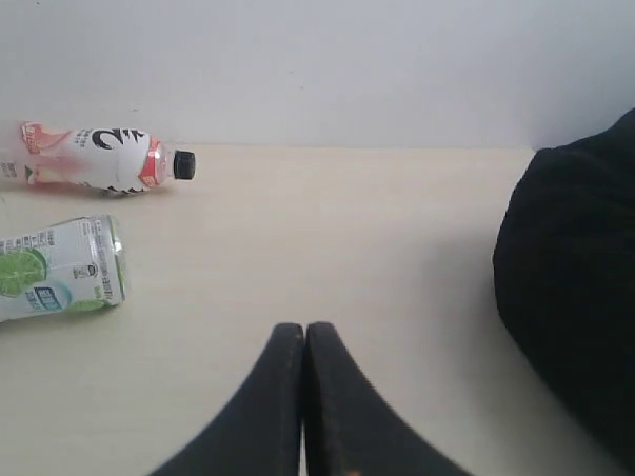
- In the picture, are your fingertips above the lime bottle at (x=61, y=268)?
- no
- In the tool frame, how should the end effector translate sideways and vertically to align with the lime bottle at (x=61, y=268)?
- 16.0 cm to the left; 8.1 cm down
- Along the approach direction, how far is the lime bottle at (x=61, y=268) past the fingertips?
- 21.8 cm
